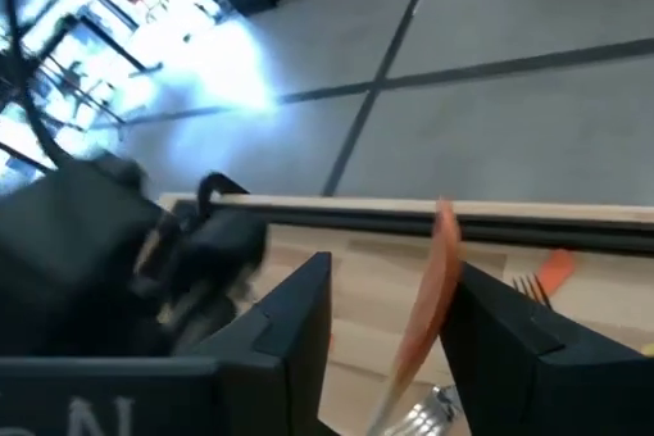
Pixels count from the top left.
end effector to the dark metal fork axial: 7.6 inches
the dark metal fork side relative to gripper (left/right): right
